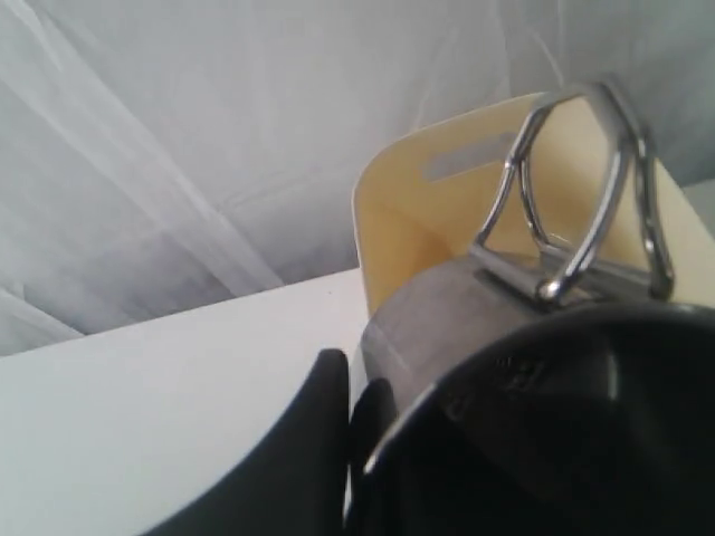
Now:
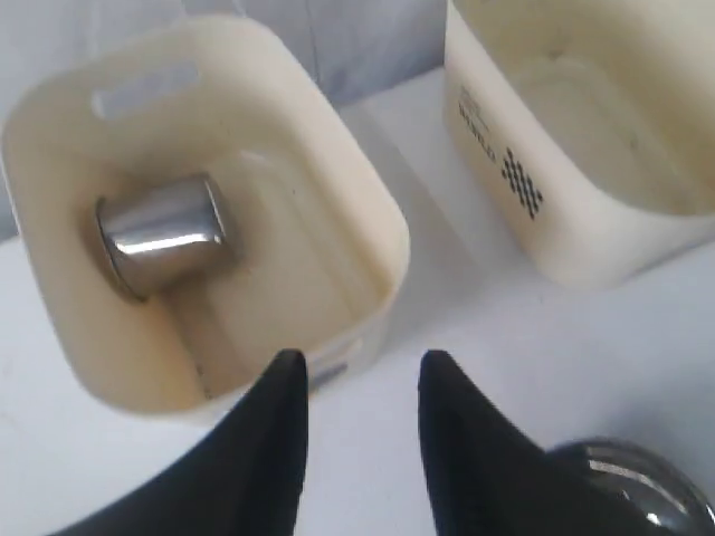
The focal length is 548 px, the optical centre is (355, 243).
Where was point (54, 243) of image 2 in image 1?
[382, 295]
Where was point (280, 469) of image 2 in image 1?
on the gripper
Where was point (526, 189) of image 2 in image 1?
out of view
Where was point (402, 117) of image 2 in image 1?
out of view
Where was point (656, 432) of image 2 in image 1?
out of view
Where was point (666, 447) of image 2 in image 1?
out of view
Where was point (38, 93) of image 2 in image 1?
[388, 155]
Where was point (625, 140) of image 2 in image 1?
out of view
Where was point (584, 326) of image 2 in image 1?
out of view
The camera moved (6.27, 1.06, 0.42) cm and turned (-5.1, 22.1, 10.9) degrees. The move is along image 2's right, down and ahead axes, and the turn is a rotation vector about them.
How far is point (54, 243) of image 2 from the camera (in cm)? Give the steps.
Same point in image 1: (382, 295)
Lens distortion: small
Without the rotation = (382, 295) rotated by (5.1, -22.1, -10.9) degrees = (170, 262)
Disparity in x = 170 − 54 = 116 px
Pixels from centre = 170 − 355 = -185 px
Depth = (focal length × move right − pixels from centre × move ahead) ÷ disparity = (548 × 6.27 − (-185) × 0.42) ÷ 116 = (3435.96 − (-77.7)) ÷ 116 = 3513.66 ÷ 116 = 30.3 cm
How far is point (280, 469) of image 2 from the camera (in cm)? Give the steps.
Same point in image 1: it moves with the camera, so can't triangulate
Estimated depth ≈ 8.7 cm
